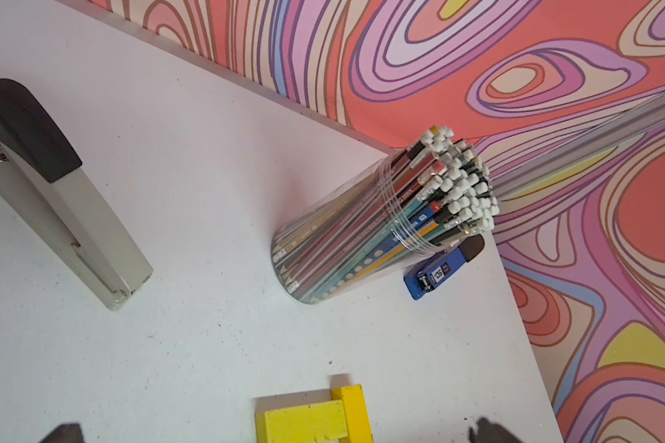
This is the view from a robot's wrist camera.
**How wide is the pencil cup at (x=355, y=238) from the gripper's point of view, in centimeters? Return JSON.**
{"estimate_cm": 7.5}

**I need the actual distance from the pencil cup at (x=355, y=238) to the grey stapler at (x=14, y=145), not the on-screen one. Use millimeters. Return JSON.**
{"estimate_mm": 240}

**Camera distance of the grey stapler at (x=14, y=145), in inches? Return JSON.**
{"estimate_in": 9.3}

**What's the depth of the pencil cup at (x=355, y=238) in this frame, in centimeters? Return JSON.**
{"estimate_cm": 32.5}

